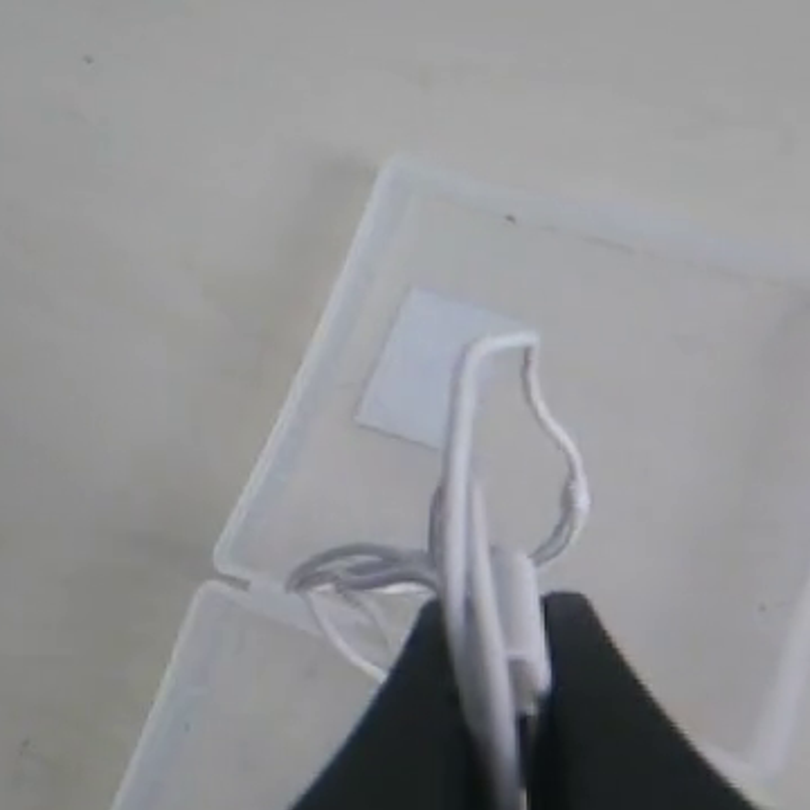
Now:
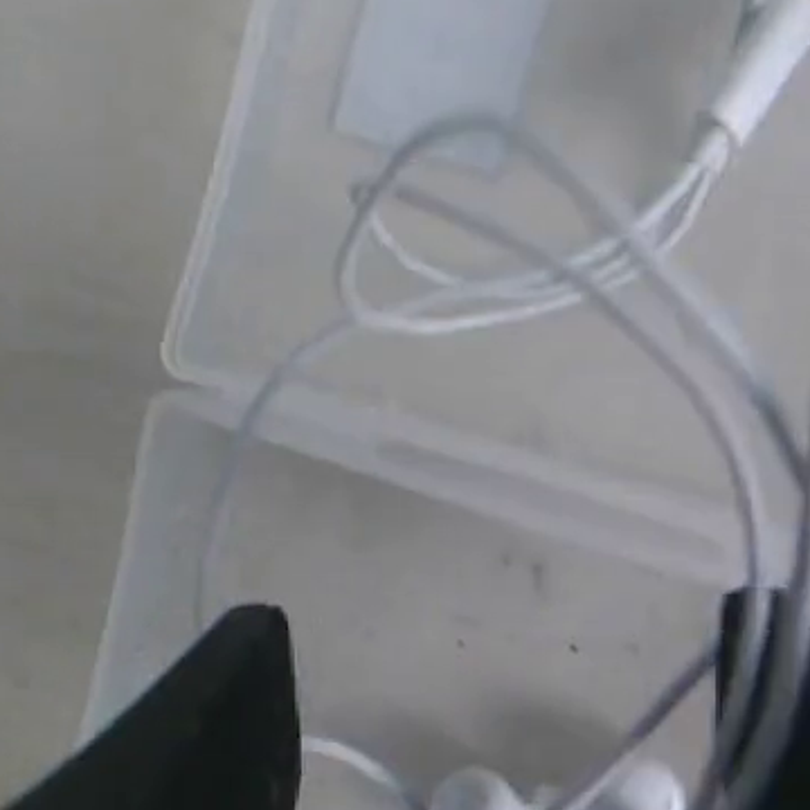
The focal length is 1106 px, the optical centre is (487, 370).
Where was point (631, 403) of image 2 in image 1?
hidden
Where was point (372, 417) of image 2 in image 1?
[352, 616]
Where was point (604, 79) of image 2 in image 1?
[533, 398]
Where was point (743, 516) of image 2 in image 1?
hidden
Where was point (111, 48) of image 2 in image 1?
[219, 359]
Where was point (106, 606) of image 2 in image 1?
[128, 756]
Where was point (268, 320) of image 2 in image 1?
[290, 542]
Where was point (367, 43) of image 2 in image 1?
[385, 367]
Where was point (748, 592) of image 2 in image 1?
moved
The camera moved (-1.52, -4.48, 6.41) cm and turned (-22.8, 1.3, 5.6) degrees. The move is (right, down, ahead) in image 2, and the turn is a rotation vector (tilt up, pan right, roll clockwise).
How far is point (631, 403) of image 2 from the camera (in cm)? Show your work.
In image 1: hidden, so can't triangulate
Depth by eye ≈ 15.3 cm
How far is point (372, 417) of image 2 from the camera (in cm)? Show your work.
In image 1: (352, 616)
Lens distortion: small
With the camera's turn undone = (352, 616) rotated by (22.8, -1.3, -5.6) degrees = (331, 184)
Parallax in y = 184 − 417 = -233 px
Pixels from centre = 184 − 370 = -186 px
Depth = (focal length × move down − pixels from centre × move ahead) ÷ parallax = (1106 × (-4.48) − (-186) × 6.41) ÷ (-233) = (-4954.88 − (-1192.26)) ÷ (-233) = -3762.62 ÷ (-233) = 16.1 cm
